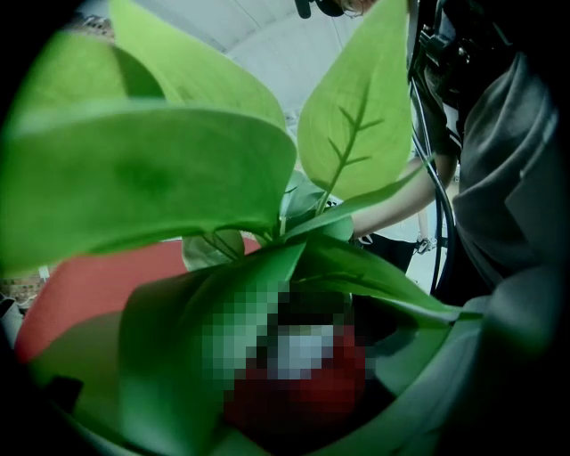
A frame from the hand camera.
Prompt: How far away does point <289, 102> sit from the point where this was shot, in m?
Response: Approx. 2.2 m.

